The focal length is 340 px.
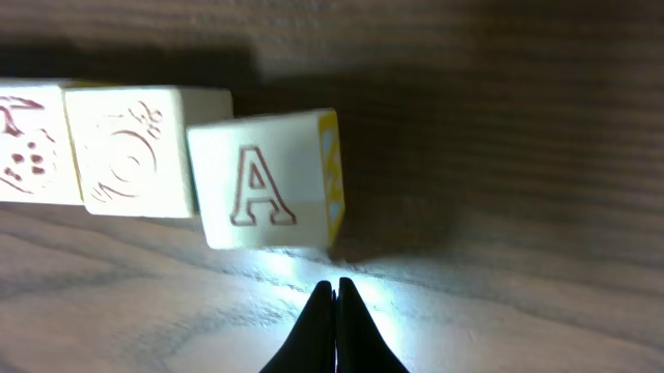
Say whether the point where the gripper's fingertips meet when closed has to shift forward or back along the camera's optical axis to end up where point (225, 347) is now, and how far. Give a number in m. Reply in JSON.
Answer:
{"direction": "forward", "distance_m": 0.029}

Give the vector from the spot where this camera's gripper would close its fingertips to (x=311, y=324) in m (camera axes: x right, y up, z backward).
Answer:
(-0.003, 0.007, 0.027)

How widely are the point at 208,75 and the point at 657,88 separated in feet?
0.394

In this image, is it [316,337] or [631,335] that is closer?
[316,337]

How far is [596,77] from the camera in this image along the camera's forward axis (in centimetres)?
8.5

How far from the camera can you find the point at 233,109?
10.2 centimetres

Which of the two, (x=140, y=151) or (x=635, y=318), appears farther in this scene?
(x=635, y=318)

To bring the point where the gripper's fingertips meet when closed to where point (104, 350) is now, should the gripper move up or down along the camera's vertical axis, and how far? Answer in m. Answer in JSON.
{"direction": "down", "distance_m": 0.032}

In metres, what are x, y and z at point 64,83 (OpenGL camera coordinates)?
(-0.065, 0.025, -0.082)

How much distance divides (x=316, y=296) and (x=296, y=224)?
0.77 inches

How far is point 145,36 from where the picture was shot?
10.1 centimetres

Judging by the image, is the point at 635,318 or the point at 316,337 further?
the point at 635,318

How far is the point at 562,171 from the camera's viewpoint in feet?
0.300

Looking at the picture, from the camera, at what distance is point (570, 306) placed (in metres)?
0.100

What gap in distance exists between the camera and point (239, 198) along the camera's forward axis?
2.99 inches

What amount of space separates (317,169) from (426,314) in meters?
0.067

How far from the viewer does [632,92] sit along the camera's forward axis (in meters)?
0.084

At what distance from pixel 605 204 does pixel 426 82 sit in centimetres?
6.0

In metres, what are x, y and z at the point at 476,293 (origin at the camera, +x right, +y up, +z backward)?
(0.046, -0.034, -0.104)

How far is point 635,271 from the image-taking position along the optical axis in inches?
3.72

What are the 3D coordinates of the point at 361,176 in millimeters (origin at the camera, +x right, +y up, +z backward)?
(10, 3, -101)

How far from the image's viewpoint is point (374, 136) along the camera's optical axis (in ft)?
0.320

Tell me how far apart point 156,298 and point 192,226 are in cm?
3.5

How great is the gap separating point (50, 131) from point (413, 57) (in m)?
0.093

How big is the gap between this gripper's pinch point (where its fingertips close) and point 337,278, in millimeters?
16
